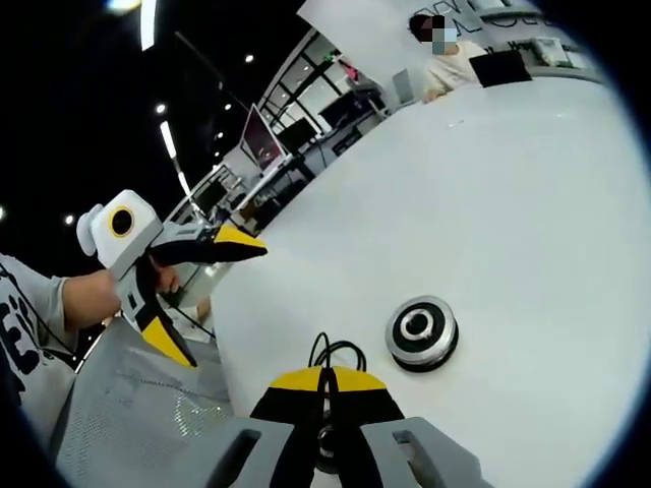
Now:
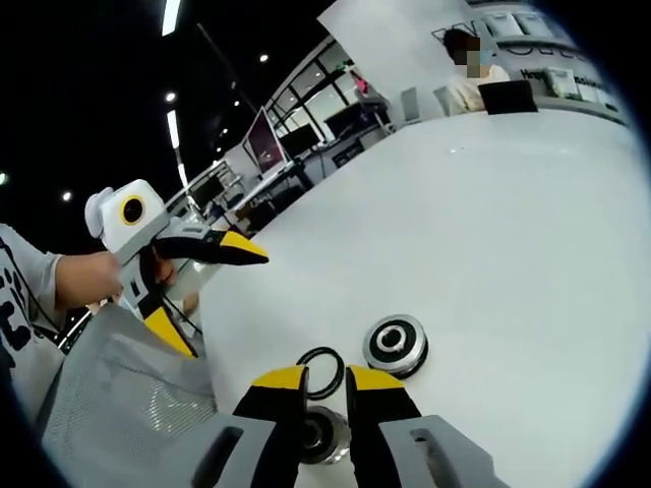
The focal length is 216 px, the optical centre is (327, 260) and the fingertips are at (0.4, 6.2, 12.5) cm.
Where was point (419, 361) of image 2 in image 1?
[450, 348]
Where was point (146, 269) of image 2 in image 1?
[144, 280]
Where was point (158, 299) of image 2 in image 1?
[156, 309]
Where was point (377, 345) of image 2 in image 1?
[402, 333]
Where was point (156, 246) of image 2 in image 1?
[152, 255]
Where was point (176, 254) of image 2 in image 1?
[174, 260]
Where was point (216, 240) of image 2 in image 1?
[210, 238]
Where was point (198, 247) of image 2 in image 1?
[194, 248]
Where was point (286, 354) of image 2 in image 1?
[301, 351]
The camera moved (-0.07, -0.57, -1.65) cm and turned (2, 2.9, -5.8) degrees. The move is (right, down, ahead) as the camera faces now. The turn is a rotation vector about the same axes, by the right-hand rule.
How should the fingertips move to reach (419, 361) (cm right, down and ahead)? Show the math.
Same point in image 1: (450, 348)
Lens distortion: too large to triangulate
Depth: about 11.6 cm
Right of the camera: about 5.8 cm
Down from the camera: about 6.4 cm
Offset = (right, down, depth) - fingertips = (5.8, 6.4, 11.6) - (0.4, 6.2, 12.5) = (5.4, 0.2, -0.9) cm
Between the fingers? no
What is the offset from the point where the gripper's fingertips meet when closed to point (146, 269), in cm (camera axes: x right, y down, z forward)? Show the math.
Same point in image 1: (144, 280)
Lens distortion: too large to triangulate
Depth: about 15.2 cm
Right of the camera: about -17.1 cm
Down from the camera: about 0.9 cm
Offset = (right, down, depth) - fingertips = (-17.1, 0.9, 15.2) - (0.4, 6.2, 12.5) = (-17.5, -5.3, 2.7) cm
Between the fingers? no
